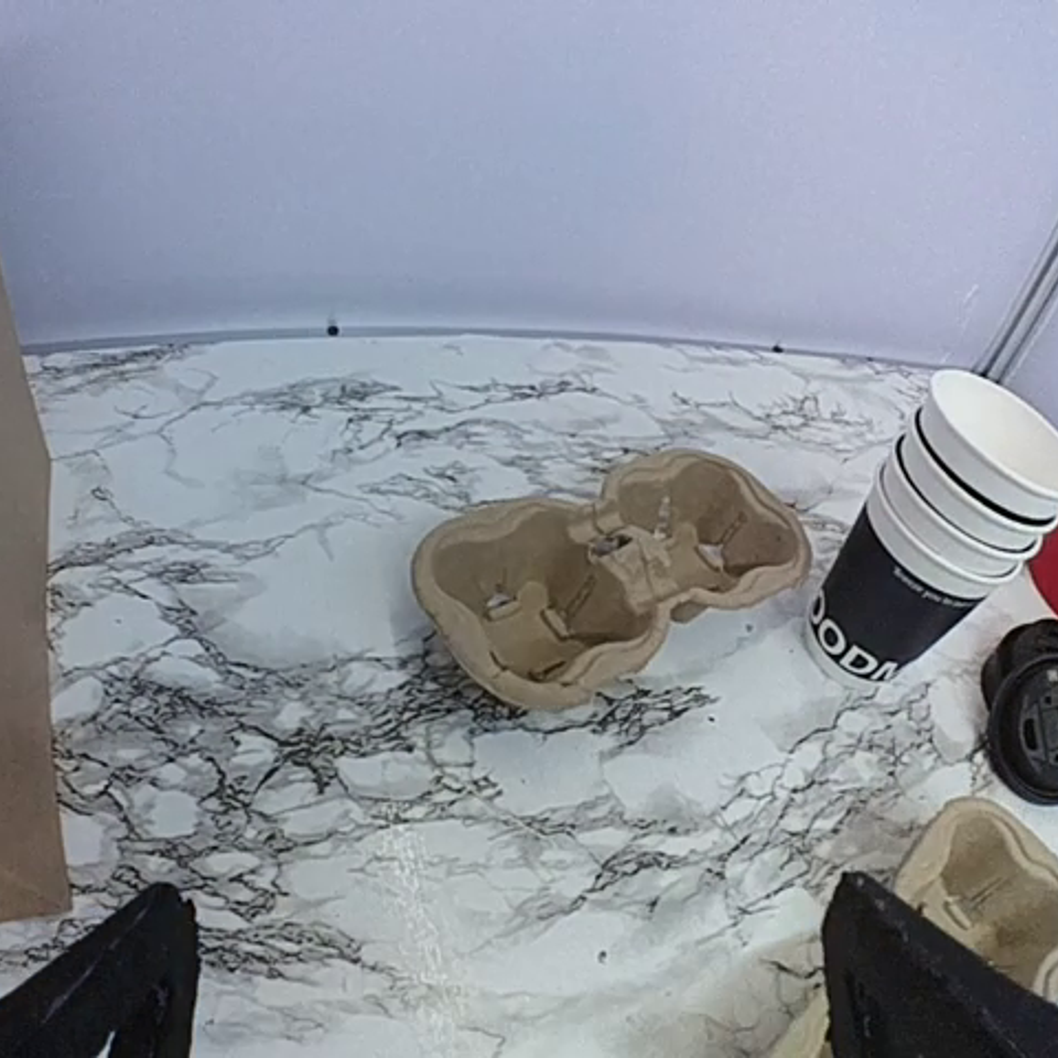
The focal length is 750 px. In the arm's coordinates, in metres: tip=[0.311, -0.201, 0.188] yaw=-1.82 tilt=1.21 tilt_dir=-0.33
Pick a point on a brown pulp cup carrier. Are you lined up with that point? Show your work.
Brown pulp cup carrier: at (554, 596)
Where the gripper would land if it went straight down: (405, 1047)
Offset right in the picture ≈ 0.060 m
Offset up in the picture ≈ 0.214 m
Picture right, in the arm's axes = (cos(yaw), sin(yaw)) = (cos(-1.82), sin(-1.82)) = (-0.247, -0.969)
Picture up, in the arm's axes = (-sin(yaw), cos(yaw)) = (0.969, -0.247)
Move = offset right * picture right + offset up * picture up = 0.060 * (-0.247, -0.969) + 0.214 * (0.969, -0.247) = (0.193, -0.111) m
Target = tip + move = (0.311, -0.201) + (0.193, -0.111) = (0.504, -0.312) m
Distance to move = sqrt(0.193^2 + (-0.111)^2) = 0.223 m
Lined up (within 0.02 m)? 0.223 >= 0.02, so no
